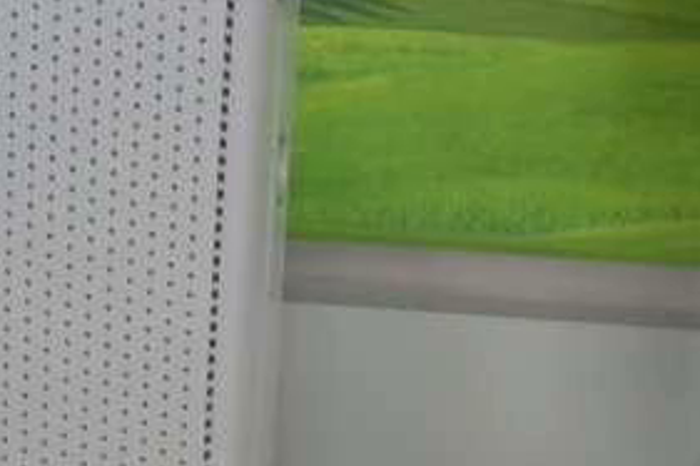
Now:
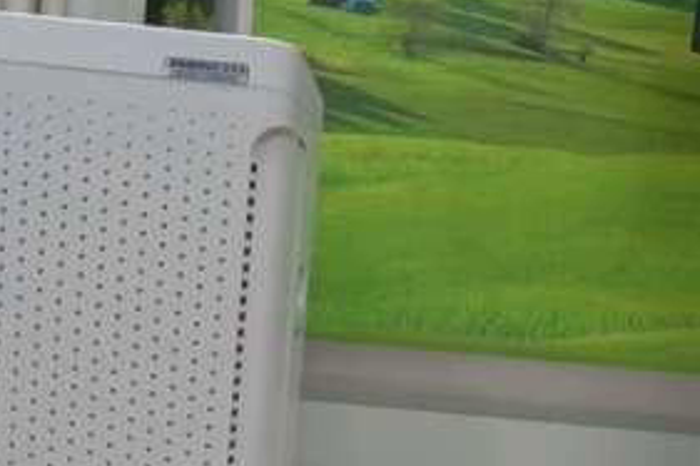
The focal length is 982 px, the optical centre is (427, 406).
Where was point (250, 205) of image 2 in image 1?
[227, 44]
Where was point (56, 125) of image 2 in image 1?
out of view
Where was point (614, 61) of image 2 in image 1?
out of view
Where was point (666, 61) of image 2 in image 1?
out of view
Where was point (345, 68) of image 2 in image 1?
out of view
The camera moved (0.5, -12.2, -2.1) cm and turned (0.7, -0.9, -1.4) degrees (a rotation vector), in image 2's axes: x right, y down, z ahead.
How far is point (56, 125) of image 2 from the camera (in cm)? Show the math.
Match in image 1: out of view, so can't triangulate
Depth ≈ 81.0 cm
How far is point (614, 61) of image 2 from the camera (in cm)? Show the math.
Match in image 1: out of view, so can't triangulate
Depth ≈ 130.2 cm
